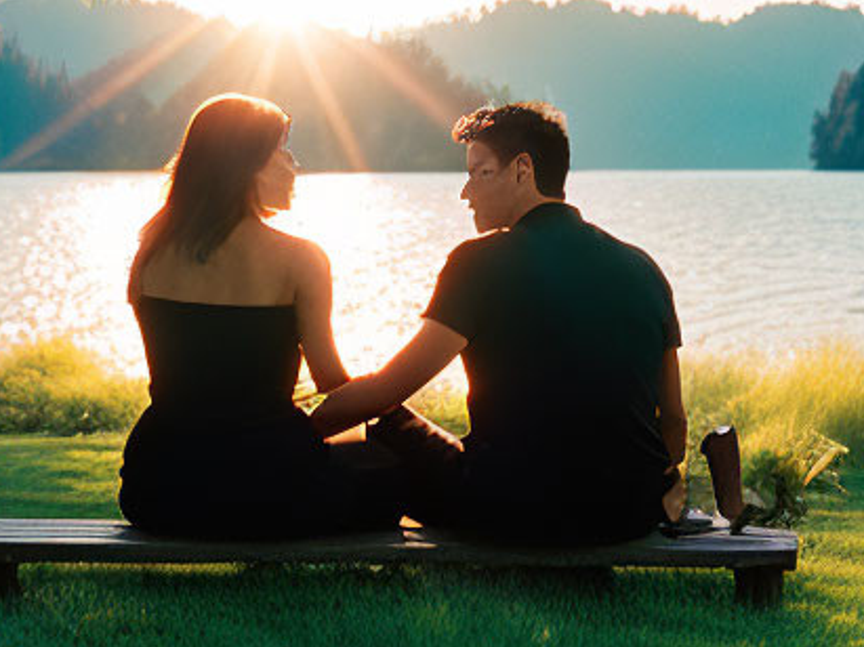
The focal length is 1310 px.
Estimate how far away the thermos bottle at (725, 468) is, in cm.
462.9
